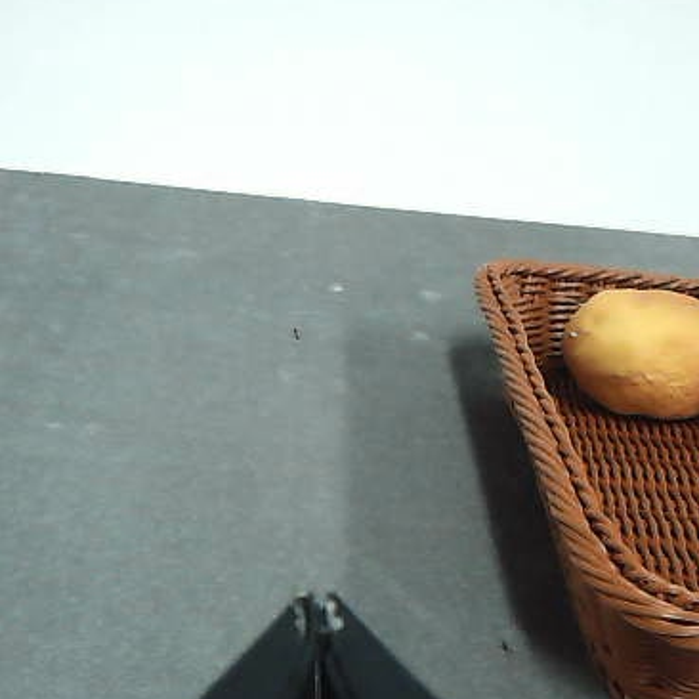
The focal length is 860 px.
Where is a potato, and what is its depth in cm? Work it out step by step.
Position in the image: (650, 352)
Edge pixels: (652, 416), (659, 290)
Size in pixels = √((659 - 652)² + (416 - 290)²) = 126 px
Real size ≈ 6.1 cm
Distance from the camera = focal length × real size / size in pixels = 860 × 6.1 / 126 = 41.6 cm
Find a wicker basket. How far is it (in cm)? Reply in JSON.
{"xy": [692, 608], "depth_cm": 23.8}
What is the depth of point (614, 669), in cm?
28.3
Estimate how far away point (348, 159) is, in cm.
71.9
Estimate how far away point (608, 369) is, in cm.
40.9
